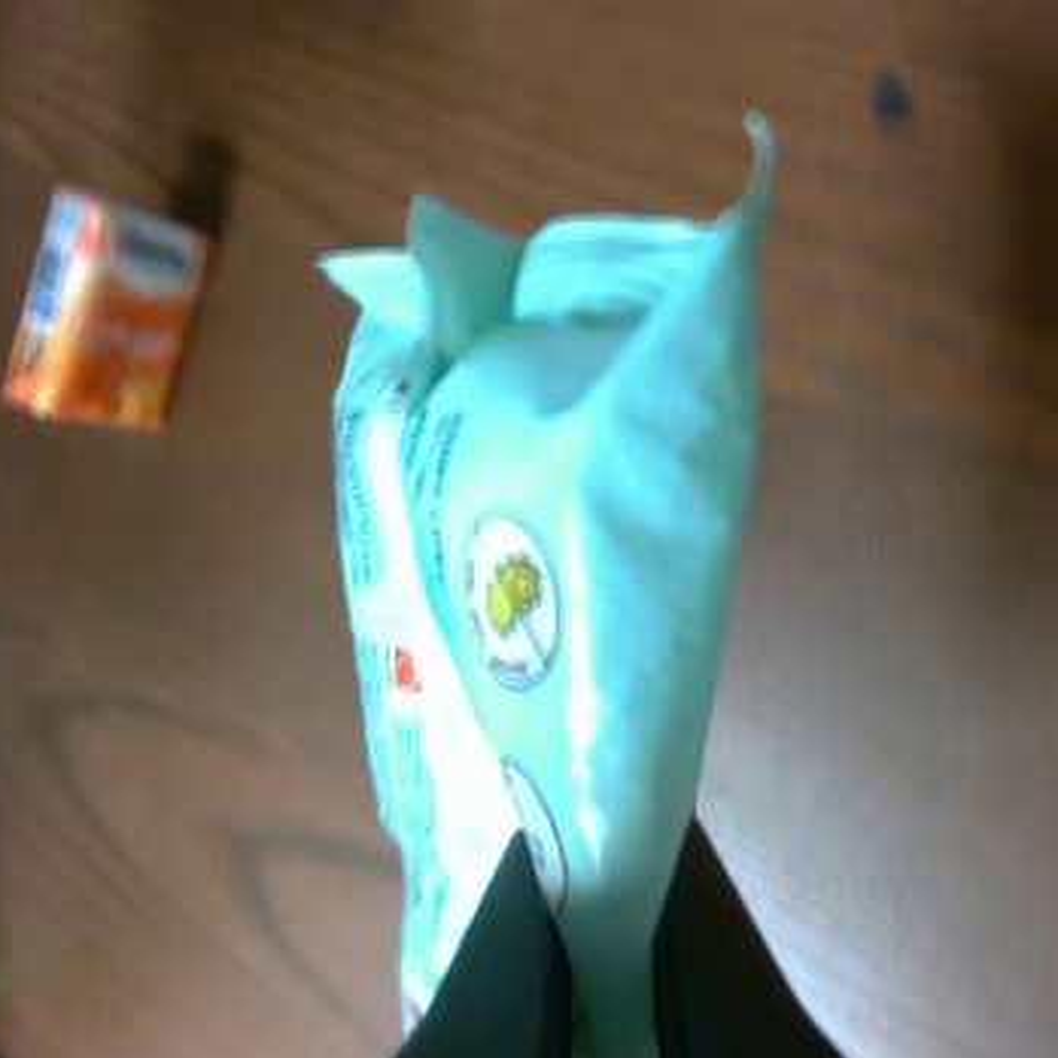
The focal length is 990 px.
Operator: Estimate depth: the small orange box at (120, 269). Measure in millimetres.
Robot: 326 mm
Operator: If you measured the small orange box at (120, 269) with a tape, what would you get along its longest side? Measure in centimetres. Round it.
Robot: 7 cm
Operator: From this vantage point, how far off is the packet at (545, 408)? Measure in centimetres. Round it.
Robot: 8 cm
